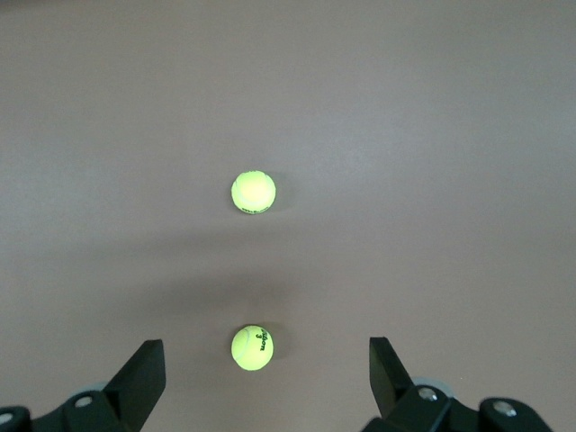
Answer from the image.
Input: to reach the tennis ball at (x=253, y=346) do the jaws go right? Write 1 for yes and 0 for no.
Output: 0
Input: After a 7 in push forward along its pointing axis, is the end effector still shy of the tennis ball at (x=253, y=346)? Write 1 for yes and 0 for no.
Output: 1
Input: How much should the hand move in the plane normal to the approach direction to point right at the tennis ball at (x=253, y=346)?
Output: left by 1.7 in, then down by 7.2 in
